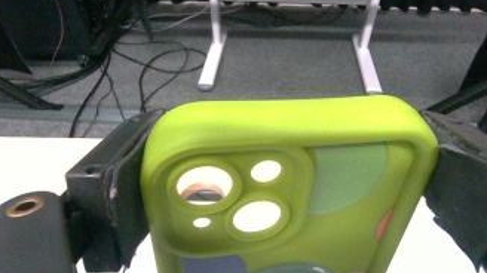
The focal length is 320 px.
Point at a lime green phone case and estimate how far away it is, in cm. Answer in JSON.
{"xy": [284, 181], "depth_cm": 7.8}
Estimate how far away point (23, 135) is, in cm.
127.1
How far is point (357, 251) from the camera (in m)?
0.094
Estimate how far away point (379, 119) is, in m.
0.076
